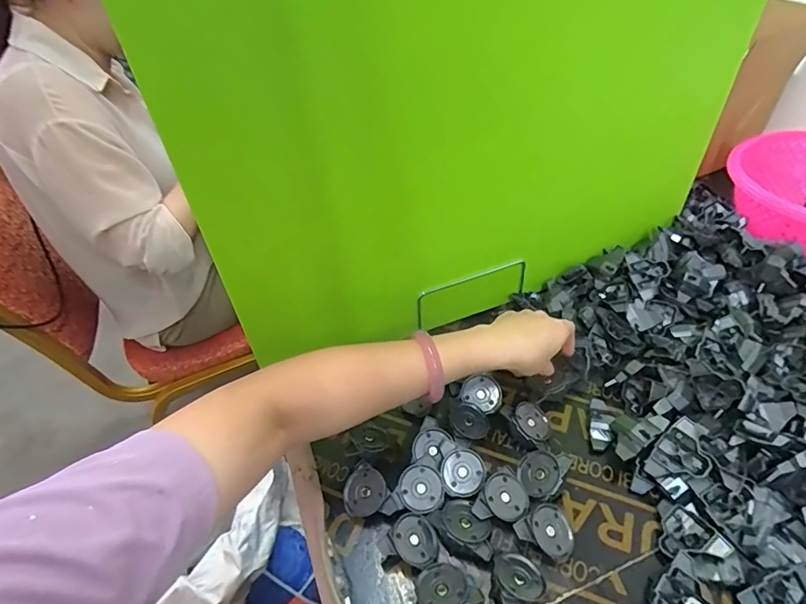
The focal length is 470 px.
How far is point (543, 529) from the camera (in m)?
0.40
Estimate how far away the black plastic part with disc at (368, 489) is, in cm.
45.7
